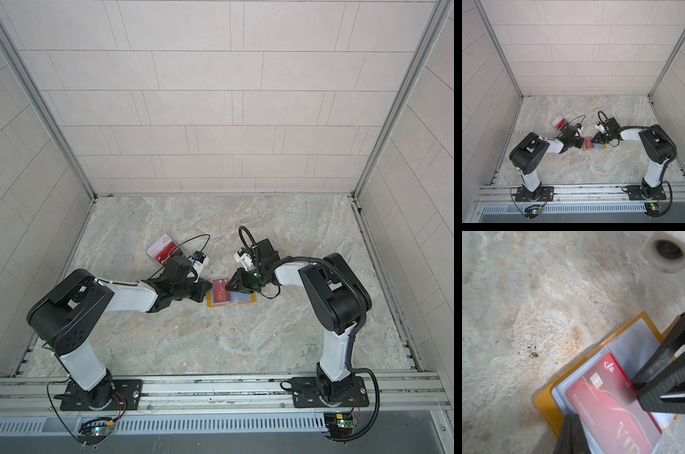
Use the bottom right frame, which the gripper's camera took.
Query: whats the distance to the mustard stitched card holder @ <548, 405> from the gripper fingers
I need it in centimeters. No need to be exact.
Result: 2 centimeters, roughly.
